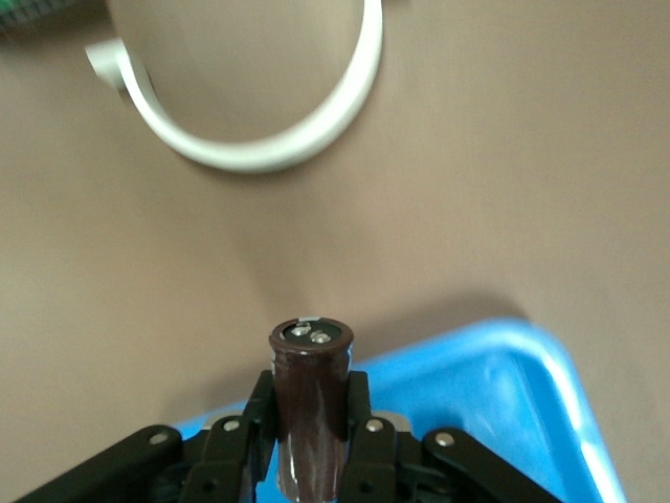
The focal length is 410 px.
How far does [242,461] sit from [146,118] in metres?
0.220

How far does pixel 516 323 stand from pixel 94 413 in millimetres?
299

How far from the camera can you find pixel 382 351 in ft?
0.841

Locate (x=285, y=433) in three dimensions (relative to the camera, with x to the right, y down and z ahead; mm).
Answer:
(-19, 62, 142)

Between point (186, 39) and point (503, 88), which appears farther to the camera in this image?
point (186, 39)

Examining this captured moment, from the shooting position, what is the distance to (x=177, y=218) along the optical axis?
27.2 cm

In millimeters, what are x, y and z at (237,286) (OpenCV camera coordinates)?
(-67, 20, 269)

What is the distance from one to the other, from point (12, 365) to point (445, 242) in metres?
0.328

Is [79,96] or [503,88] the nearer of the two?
[503,88]

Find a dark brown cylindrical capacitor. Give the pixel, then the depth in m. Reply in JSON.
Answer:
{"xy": [312, 403], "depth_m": 0.136}

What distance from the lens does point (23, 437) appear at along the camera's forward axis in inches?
12.04

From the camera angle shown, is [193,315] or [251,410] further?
[193,315]

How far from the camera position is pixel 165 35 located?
26.4 centimetres

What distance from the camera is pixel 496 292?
24.3 centimetres

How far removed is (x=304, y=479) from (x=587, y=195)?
21.1 centimetres

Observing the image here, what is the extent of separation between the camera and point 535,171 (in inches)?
9.22

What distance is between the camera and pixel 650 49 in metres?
0.220

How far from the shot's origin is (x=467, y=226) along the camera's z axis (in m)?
0.243
